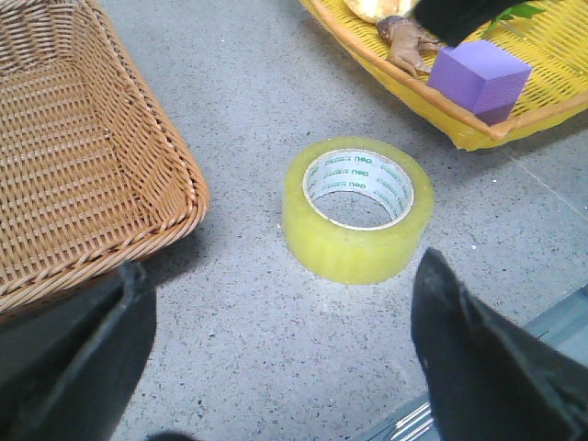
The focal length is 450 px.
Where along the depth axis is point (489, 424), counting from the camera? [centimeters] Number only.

7.8

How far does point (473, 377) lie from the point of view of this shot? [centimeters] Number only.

8.3

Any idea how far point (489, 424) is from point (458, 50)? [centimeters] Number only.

38.7

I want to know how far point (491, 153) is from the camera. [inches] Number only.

17.0

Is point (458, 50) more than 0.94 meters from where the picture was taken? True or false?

false

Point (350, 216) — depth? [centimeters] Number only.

37.7

